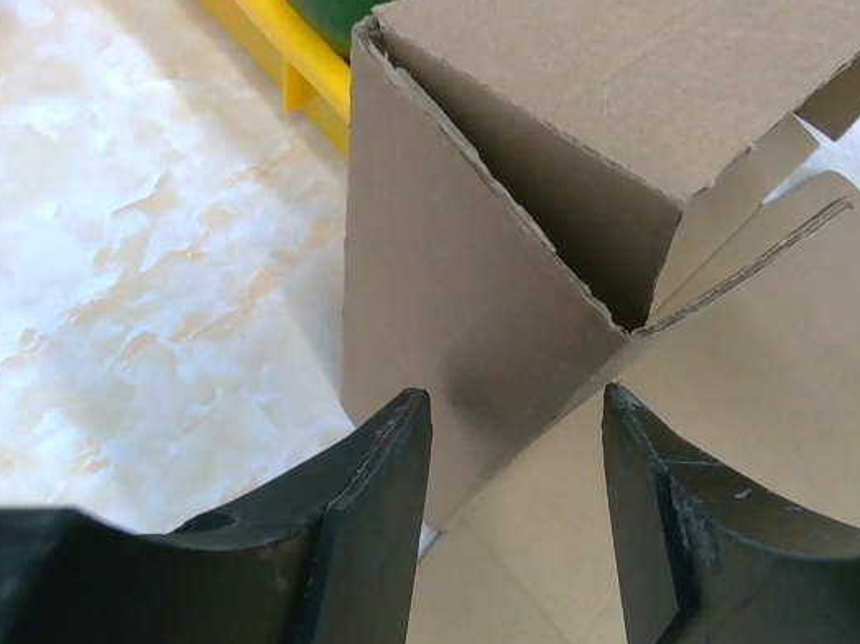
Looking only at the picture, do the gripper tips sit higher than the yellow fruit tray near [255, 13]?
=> no
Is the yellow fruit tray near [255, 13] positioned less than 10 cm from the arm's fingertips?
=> no
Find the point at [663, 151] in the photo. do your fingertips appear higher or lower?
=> lower
